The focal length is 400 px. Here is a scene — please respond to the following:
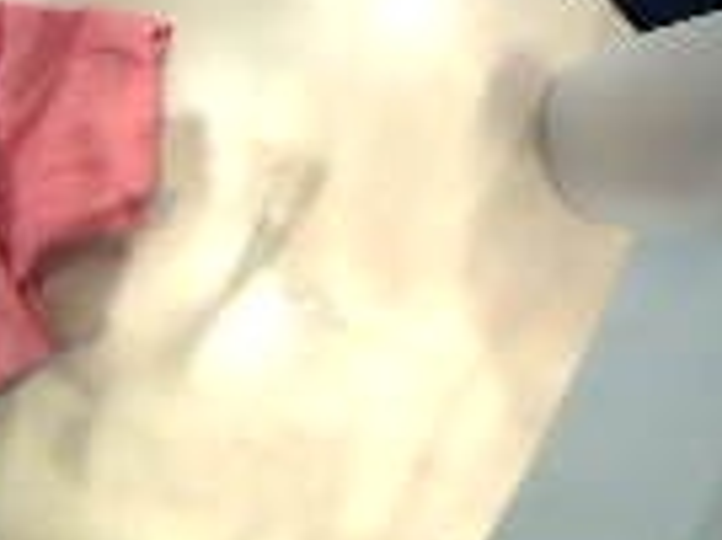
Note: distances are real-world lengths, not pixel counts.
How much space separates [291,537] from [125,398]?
185 mm

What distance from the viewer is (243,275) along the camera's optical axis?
0.906 feet

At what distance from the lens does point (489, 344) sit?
341 mm

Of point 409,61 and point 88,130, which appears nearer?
point 88,130

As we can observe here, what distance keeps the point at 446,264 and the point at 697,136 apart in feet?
0.671

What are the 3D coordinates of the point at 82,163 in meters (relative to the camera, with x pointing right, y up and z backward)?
(-0.180, 0.067, -0.230)

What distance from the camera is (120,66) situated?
0.228 m

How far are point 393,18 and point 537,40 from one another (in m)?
0.139

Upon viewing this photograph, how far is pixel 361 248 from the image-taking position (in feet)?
0.971

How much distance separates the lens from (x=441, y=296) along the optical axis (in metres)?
0.320

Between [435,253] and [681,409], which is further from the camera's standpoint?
[681,409]

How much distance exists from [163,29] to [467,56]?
22.7 cm

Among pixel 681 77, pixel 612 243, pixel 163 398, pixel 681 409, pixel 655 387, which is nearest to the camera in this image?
pixel 681 77

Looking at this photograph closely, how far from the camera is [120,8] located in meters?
0.223

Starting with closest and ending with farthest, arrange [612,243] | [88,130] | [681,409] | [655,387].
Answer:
[88,130], [612,243], [681,409], [655,387]

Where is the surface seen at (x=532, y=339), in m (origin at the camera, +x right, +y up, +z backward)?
(0.161, -0.067, -0.354)

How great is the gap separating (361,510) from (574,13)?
0.516 m

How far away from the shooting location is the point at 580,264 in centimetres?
35.8

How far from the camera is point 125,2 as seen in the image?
0.223m

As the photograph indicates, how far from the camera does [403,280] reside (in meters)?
0.309

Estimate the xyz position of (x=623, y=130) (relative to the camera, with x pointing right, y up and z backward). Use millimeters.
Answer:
(181, 101, -236)

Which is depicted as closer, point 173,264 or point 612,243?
point 173,264

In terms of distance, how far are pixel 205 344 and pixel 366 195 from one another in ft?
0.510
